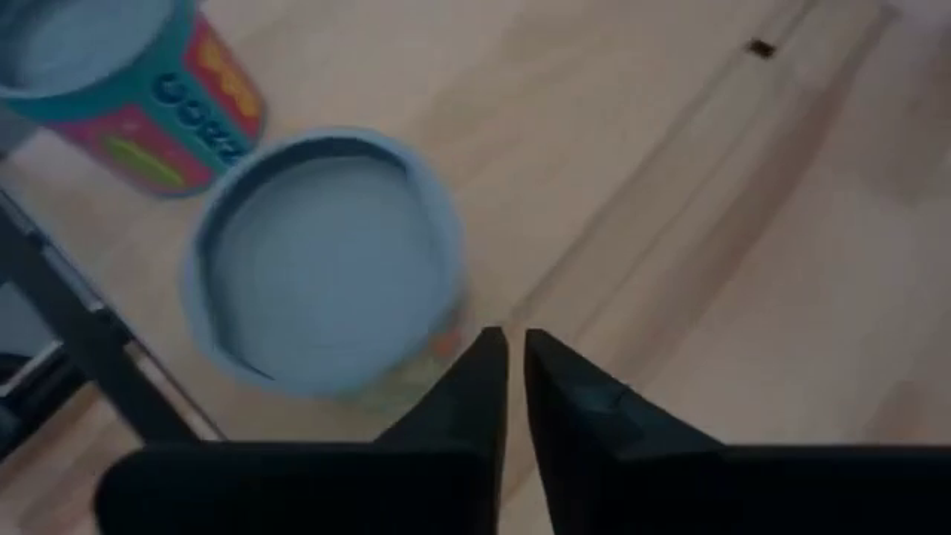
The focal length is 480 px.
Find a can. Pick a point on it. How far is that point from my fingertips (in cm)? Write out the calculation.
Where the fingertips would meet: pixel (523, 355), depth ~ 11.0 cm
Can: pixel (321, 260), depth ~ 11.9 cm
Forward = object depth - fingertip depth = 11.9 - 11.0 = 0.9 cm
Right of the fingertips ~ -4.9 cm
Down from the fingertips ~ -2.2 cm
Total distance = sqrt(forward**2 + right**2 + down**2) = sqrt(0.9**2 + (-4.9)**2 + (-2.2)**2) = 5.4 cm
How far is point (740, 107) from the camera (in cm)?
35.3
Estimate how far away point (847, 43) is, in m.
0.366
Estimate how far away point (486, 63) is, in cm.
19.3
